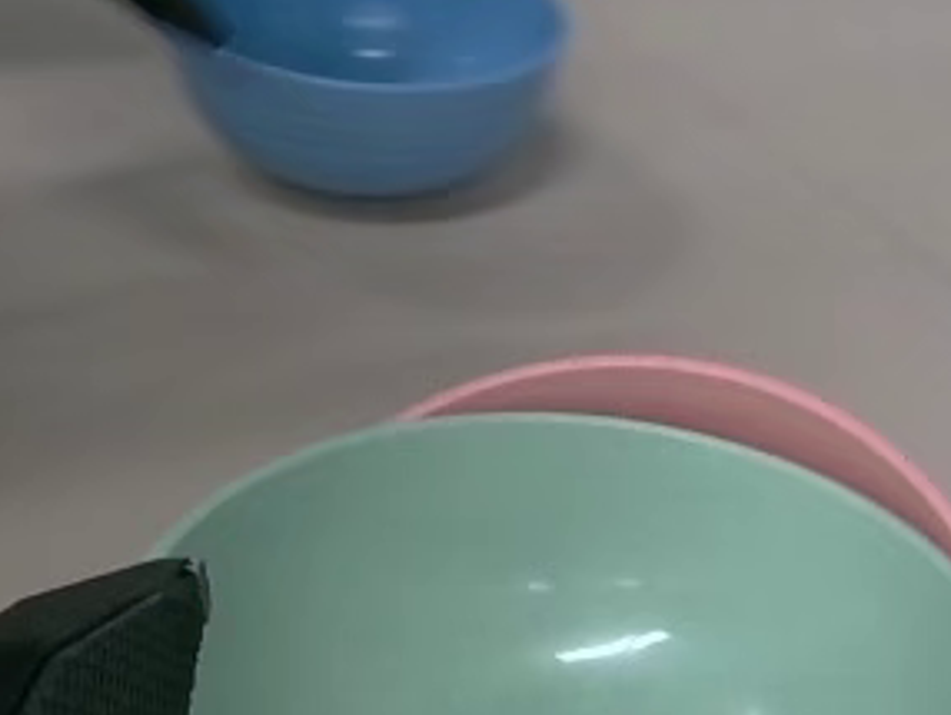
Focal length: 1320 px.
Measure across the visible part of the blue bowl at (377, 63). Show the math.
Actual size ≈ 10.7 cm
Edge pixels: (182, 52), (551, 73)
Size in pixels = sqrt((551 - 182)^2 + (73 - 52)^2) = 370 px
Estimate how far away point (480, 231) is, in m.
0.408
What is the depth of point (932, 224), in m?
0.456
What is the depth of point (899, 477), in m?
0.257
